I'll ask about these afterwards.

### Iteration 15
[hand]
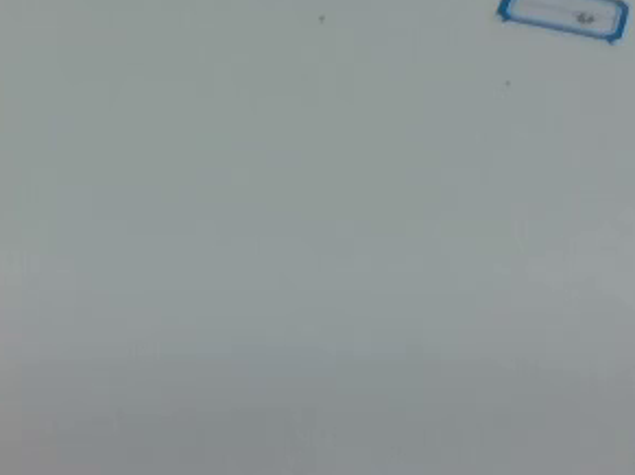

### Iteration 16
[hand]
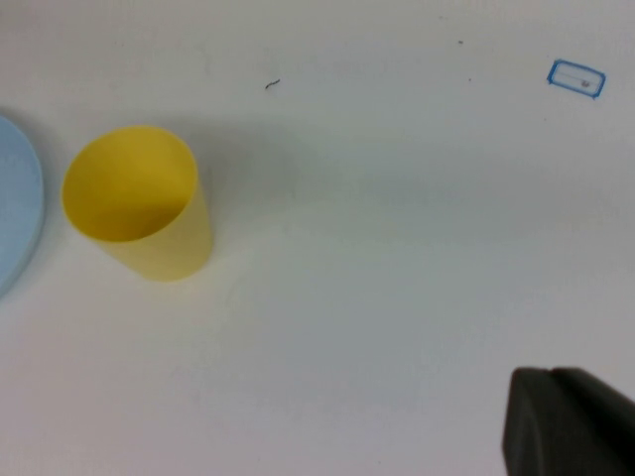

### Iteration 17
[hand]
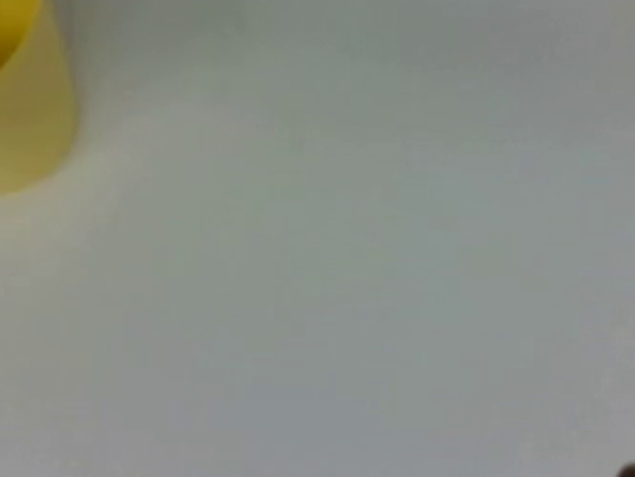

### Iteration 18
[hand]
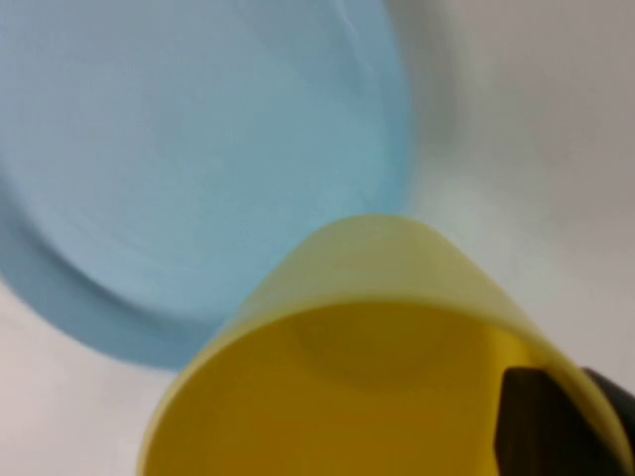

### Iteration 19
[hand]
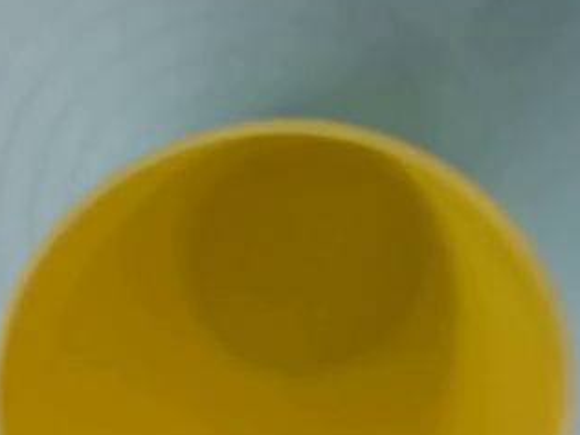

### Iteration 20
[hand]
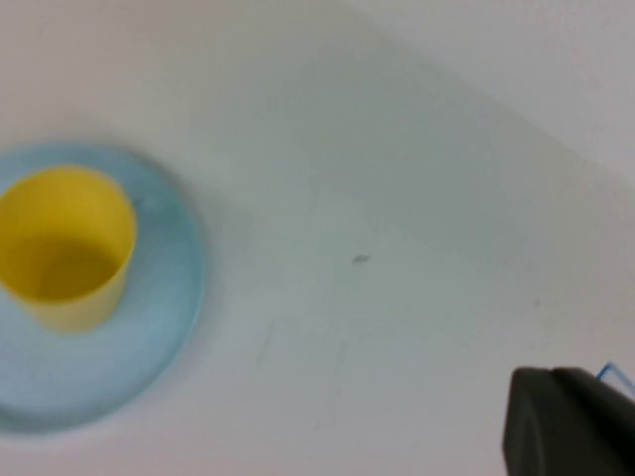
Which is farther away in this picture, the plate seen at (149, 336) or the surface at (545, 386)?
The plate seen at (149, 336).

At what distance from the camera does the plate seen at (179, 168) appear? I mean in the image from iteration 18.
25.6cm.

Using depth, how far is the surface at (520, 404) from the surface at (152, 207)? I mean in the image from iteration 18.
19.7cm.

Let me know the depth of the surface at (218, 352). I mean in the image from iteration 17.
37.0cm.

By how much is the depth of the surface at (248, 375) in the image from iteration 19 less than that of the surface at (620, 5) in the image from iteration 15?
18.6cm.

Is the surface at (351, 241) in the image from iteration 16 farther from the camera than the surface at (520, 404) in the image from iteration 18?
Yes.

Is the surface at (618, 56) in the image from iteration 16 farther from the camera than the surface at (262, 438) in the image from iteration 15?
Yes.

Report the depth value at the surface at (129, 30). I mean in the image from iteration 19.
22.6cm.

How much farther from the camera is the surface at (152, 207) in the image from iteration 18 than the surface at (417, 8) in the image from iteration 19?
4.2cm.

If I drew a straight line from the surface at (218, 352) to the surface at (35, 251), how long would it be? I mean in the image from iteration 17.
7.2cm.

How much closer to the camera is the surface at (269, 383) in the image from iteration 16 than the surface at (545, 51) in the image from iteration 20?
11.8cm.

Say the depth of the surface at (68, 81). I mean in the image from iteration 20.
44.5cm.

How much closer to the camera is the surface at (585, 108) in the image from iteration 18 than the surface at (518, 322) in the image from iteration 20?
23.2cm.

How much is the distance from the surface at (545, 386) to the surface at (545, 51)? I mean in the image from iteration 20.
45.5cm.

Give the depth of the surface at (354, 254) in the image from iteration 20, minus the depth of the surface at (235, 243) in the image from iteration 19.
22.0cm.

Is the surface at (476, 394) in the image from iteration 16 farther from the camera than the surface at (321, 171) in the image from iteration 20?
No.

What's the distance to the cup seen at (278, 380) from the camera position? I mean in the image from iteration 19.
23.7cm.

